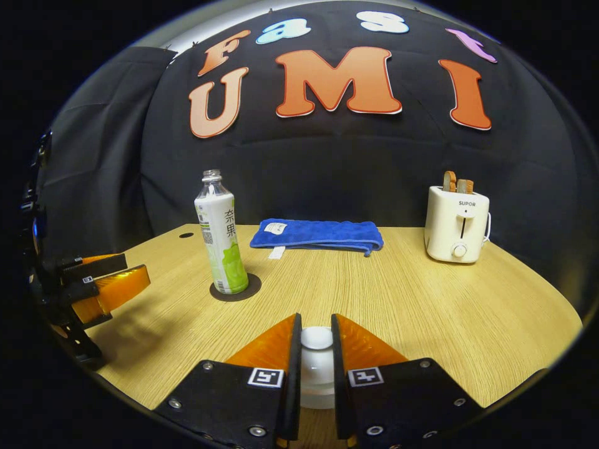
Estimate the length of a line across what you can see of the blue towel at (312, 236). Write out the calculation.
Physical size ≈ 34.3 cm
Opposite edges: (254, 235), (382, 239)
Apparent size = √((382 - 254)² + (239 - 235)²) = 128 px
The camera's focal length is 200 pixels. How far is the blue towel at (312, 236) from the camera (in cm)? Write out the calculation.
Distance = focal length × physical size / apparent size = 200 × 34.3 / 128 = 53.6 cm
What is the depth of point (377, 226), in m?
0.629
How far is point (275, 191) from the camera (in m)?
0.658
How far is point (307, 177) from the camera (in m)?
0.614
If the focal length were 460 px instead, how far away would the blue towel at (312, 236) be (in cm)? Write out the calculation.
Distance = focal length × physical size / apparent size = 460 × 34.3 / 128 = 123.3 cm
